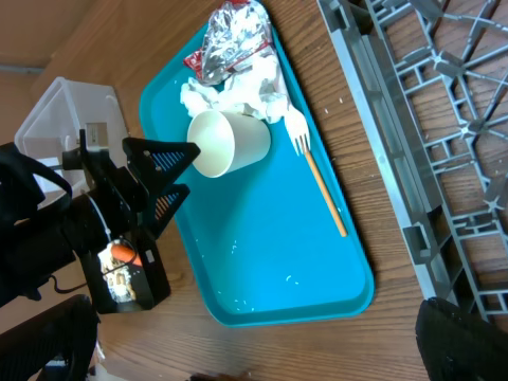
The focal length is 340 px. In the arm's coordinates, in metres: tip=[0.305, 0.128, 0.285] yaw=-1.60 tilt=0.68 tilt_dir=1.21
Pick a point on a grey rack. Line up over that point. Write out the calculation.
Grey rack: pixel (424, 205)
Spot straight below the gripper: (445, 175)
Offset right in the image ≈ -0.004 m
Offset up in the image ≈ -0.018 m
Image right, in the arm's axes = (cos(yaw), sin(yaw)) = (cos(-1.60), sin(-1.60)) = (-0.029, -1.000)
Image up, in the arm's axes = (-sin(yaw), cos(yaw)) = (1.000, -0.029)
Move = offset right × image right + offset up × image up = -0.004 × (-0.029, -1.000) + (-0.018) × (1.000, -0.029) = (-0.018, 0.005) m
Goal = tip + move = (0.305, 0.128) + (-0.018, 0.005) = (0.287, 0.133) m
Length of the move = √((-0.018)² + 0.005²) = 0.019 m
Lined up before the move (within 0.02 m)? 0.019 < 0.02, so yes
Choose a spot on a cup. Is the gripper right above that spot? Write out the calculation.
Cup: pixel (230, 135)
Spot straight below the gripper: (445, 175)
Offset right in the image ≈ -0.198 m
Offset up in the image ≈ 0.030 m
Image right, in the arm's axes = (cos(yaw), sin(yaw)) = (cos(-1.60), sin(-1.60)) = (-0.029, -1.000)
Image up, in the arm's axes = (-sin(yaw), cos(yaw)) = (1.000, -0.029)
Move = offset right × image right + offset up × image up = -0.198 × (-0.029, -1.000) + 0.030 × (1.000, -0.029) = (0.036, 0.197) m
Goal = tip + move = (0.305, 0.128) + (0.036, 0.197) = (0.341, 0.325) m
Length of the move = √(0.036² + 0.197²) = 0.200 m
Lined up (within 0.02 m)? 0.200 ≥ 0.02, so no
